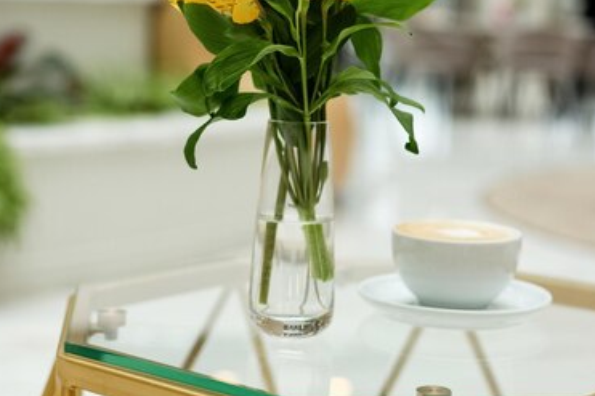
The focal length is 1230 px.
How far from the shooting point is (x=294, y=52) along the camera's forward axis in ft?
5.14

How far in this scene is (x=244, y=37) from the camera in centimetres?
162

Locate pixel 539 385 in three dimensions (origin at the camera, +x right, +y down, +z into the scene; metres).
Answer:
(0.30, 0.23, 1.55)

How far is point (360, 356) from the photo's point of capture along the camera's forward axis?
1.67m

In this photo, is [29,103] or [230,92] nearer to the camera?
[230,92]

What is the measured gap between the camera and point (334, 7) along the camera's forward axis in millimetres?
1627

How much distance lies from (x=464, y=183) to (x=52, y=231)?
3.45 meters

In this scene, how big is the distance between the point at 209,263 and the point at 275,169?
20.9 inches

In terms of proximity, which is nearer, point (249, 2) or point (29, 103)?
point (249, 2)

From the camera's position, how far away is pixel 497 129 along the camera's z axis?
11160 millimetres

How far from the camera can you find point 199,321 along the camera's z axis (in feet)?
6.08

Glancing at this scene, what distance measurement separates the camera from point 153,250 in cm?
490

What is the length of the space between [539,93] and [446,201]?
6.96 meters

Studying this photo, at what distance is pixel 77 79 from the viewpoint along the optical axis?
17.4ft

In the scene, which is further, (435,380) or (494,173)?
(494,173)

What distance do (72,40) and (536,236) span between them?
234cm

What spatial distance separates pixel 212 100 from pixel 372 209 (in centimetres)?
476

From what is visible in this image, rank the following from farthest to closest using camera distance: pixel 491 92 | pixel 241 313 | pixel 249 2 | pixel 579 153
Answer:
pixel 491 92
pixel 579 153
pixel 241 313
pixel 249 2

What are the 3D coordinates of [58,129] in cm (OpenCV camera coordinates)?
(-89, -26, 459)

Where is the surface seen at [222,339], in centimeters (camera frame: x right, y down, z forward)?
(-11, 20, 177)

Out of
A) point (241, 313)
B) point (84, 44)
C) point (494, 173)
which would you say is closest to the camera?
point (241, 313)

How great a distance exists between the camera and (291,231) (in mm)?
1656

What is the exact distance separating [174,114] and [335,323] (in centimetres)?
359
